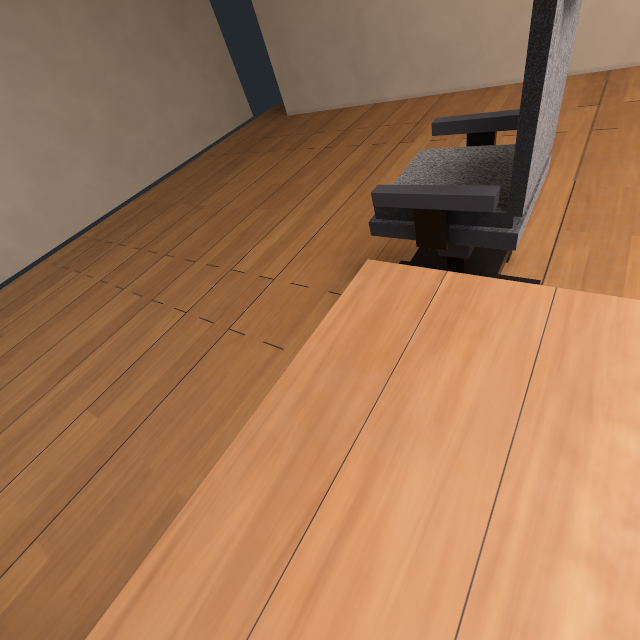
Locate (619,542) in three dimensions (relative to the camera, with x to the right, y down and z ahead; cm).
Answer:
(23.0, 17.1, 25.5)

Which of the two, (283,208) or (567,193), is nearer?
(567,193)

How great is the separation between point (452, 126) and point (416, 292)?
109.5 cm

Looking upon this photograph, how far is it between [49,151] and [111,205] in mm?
695

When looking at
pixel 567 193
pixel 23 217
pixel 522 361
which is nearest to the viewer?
pixel 522 361

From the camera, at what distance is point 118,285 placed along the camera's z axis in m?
2.473

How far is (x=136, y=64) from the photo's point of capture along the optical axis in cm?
367.3

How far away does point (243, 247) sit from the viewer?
2.331 meters

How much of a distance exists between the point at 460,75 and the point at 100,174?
385.6 cm

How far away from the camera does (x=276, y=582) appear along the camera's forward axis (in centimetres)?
29.9

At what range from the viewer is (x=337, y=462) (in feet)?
1.170

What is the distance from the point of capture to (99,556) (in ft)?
3.716

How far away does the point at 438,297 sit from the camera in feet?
1.564

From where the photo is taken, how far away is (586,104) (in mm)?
2346

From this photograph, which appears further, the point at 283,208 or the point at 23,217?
the point at 23,217

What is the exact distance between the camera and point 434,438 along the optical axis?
345 mm

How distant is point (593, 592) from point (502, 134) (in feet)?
9.429

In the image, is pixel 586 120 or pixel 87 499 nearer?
pixel 87 499

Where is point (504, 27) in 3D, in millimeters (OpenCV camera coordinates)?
(1542, -2444, 2767)

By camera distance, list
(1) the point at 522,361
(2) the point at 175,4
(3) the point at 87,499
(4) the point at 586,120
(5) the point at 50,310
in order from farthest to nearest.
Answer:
(2) the point at 175,4 > (5) the point at 50,310 > (4) the point at 586,120 > (3) the point at 87,499 > (1) the point at 522,361

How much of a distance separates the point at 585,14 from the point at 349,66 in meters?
2.080

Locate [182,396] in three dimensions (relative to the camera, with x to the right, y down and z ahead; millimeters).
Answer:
(-635, 353, 1528)

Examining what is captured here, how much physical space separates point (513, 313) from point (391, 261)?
54.58 inches
